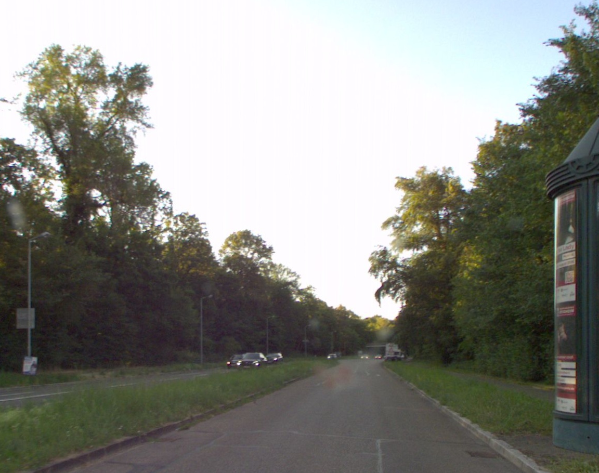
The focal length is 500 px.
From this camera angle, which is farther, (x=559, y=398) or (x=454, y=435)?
(x=454, y=435)

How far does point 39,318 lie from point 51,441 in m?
25.8

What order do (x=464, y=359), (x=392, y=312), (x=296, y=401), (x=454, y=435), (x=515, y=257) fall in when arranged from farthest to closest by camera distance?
(x=392, y=312) → (x=464, y=359) → (x=515, y=257) → (x=296, y=401) → (x=454, y=435)

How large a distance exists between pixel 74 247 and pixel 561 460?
2809cm

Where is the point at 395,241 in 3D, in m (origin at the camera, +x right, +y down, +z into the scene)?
(10.73, 0.93, 63.06)

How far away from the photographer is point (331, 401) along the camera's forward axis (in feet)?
52.7

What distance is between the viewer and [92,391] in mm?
10169

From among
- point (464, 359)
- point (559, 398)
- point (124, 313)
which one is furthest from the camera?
point (464, 359)

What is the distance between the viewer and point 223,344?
72.8 metres

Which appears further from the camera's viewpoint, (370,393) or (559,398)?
(370,393)

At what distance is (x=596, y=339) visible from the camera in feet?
26.6

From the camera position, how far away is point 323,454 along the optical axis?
750 cm

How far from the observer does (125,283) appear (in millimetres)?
42343

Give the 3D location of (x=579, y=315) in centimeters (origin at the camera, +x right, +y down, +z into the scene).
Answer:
(414, 124, 836)

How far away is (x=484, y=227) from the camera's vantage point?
23.9 meters

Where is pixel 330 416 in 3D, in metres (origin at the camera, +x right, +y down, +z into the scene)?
(0.76, 4.33, 12.15)

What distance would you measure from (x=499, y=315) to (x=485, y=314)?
162 inches

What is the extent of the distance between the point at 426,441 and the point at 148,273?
4045 centimetres

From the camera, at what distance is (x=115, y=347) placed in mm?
38235

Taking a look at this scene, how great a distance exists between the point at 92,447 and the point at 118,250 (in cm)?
3836

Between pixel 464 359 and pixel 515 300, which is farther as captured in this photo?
pixel 464 359

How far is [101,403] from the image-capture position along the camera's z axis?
8.96 m

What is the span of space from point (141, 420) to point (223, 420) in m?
2.64
